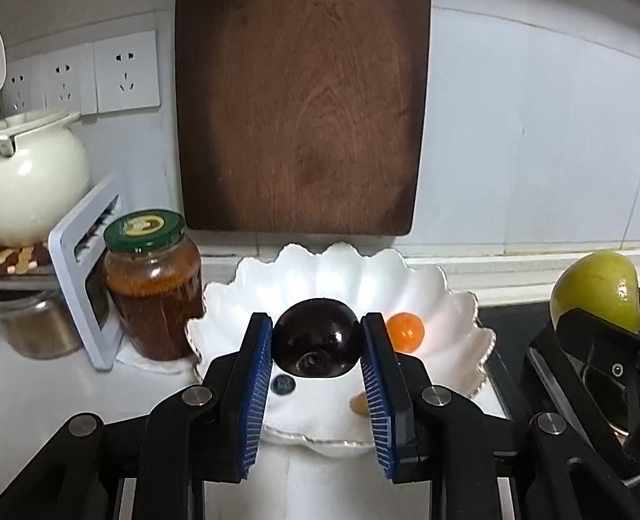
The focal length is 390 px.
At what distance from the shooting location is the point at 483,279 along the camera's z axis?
0.511 meters

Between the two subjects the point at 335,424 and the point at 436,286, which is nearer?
the point at 335,424

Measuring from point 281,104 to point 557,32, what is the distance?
35.8cm

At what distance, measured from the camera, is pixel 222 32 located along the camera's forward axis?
335 millimetres

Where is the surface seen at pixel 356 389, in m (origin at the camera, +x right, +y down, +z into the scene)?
(0.035, 0.126, 0.360)

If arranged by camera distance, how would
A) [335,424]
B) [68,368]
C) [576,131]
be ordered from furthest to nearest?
[576,131], [68,368], [335,424]

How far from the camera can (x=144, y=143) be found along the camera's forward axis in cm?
41.9

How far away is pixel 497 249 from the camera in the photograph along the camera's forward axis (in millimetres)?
507

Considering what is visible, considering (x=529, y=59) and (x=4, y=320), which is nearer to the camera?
(x=4, y=320)

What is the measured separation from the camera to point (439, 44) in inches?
14.48

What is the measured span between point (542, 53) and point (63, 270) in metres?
0.568

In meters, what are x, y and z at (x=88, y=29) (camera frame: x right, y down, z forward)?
(-0.277, -0.267, 0.339)

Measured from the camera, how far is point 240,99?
37.1 cm

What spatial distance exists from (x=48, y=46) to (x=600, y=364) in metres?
0.587

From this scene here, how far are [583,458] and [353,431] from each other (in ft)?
0.931

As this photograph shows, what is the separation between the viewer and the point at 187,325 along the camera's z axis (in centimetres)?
33.2

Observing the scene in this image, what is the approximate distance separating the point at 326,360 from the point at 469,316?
0.300m

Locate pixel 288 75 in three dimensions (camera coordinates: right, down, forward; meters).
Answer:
(-0.032, -0.187, 0.361)

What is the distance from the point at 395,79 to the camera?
14.25 inches

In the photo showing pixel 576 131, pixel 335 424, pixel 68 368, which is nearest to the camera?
pixel 335 424

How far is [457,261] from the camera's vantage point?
50.1cm

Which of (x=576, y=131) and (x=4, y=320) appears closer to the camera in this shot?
(x=4, y=320)

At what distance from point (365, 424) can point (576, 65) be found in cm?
49.1
